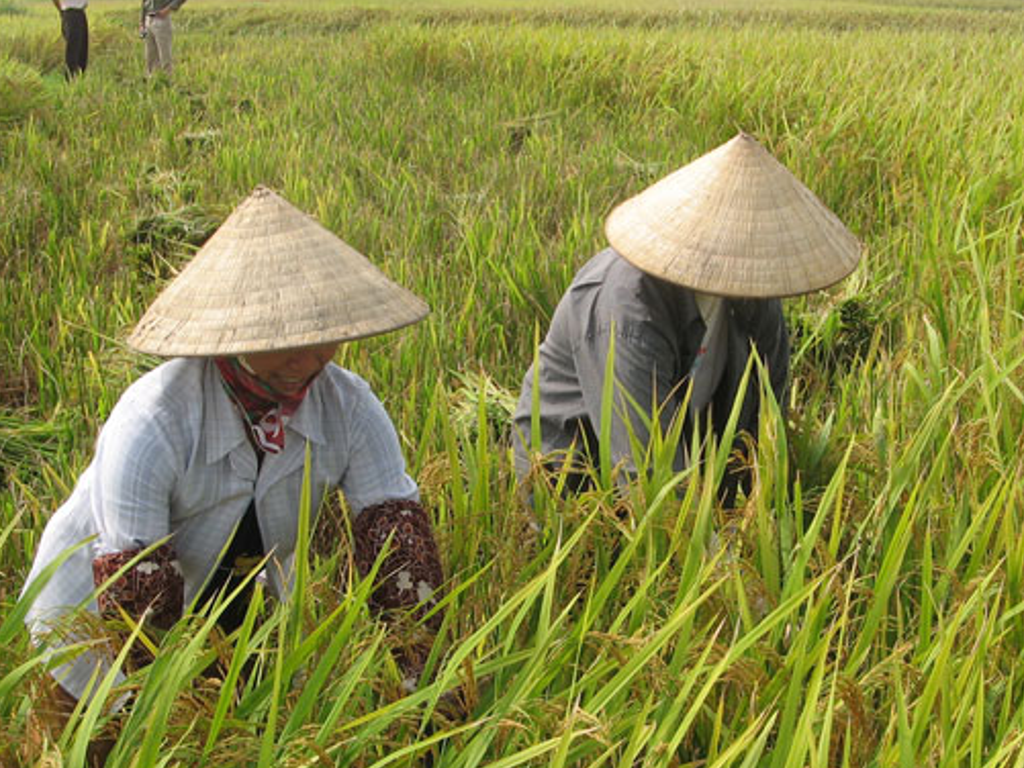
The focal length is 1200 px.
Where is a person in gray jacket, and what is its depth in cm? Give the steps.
Position in the image: (677, 313)
Edges: (526, 472), (800, 182)
Size in pixels = √((800 - 526)² + (472 - 182)²) = 399 px
Real size ≈ 68.6 cm
Distance = focal length × real size / size in pixels = 1200 × 68.6 / 399 = 206.3 cm
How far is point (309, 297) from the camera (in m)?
1.51
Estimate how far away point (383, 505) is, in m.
1.70
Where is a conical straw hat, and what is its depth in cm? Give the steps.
Position in the image: (272, 289)
Edges: (150, 305), (422, 301)
Size in pixels = √((422 - 150)² + (305 - 301)²) = 272 px
Real size ≈ 34.5 cm
Distance = focal length × real size / size in pixels = 1200 × 34.5 / 272 = 152.2 cm
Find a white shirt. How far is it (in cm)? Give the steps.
Position in the image: (209, 485)
Edges: (33, 562), (381, 407)
Size in pixels = √((381 - 33)² + (562 - 407)²) = 381 px
Real size ≈ 52.0 cm
Distance = focal length × real size / size in pixels = 1200 × 52.0 / 381 = 163.8 cm
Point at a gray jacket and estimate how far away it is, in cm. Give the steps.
Position in the image: (638, 362)
Edges: (518, 399), (785, 323)
Size in pixels = √((785 - 518)² + (399 - 323)²) = 278 px
Real size ≈ 49.7 cm
Distance = focal length × real size / size in pixels = 1200 × 49.7 / 278 = 214.5 cm
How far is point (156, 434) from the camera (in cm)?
155.5
